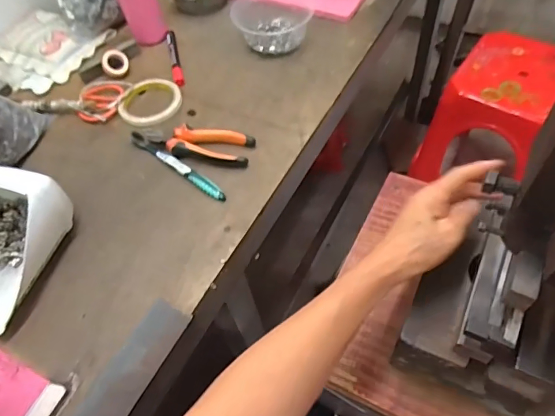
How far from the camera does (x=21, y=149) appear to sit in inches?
24.62

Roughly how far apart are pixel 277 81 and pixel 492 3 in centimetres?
129.8

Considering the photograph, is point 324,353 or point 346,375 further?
point 346,375

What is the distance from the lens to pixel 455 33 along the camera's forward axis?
128.1cm

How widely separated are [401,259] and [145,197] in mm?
353

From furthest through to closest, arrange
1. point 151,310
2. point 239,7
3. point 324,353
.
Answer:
point 239,7, point 151,310, point 324,353

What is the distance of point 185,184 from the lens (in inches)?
23.24

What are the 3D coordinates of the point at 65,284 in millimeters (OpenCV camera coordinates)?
(-248, 90, 525)

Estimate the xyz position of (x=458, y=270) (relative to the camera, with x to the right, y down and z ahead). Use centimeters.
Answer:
(18.4, 6.4, 43.9)

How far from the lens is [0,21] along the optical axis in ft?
2.539

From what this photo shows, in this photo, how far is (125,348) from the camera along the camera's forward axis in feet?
1.547

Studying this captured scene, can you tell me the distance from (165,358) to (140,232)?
0.165m

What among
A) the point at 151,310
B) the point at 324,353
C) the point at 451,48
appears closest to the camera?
the point at 324,353

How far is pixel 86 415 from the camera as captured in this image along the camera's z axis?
1.427 ft

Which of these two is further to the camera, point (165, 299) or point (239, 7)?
point (239, 7)

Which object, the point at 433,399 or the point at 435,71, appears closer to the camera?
the point at 433,399

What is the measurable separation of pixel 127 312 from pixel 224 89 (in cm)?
36.5

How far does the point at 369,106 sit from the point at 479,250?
110.1 centimetres

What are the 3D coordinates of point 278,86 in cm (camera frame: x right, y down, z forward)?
(0.2, -19.0, 68.8)

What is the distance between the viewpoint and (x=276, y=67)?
714 millimetres

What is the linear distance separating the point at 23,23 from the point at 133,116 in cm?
32.8

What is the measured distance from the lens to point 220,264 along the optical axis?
0.518 meters

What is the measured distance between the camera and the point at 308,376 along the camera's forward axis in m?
0.341
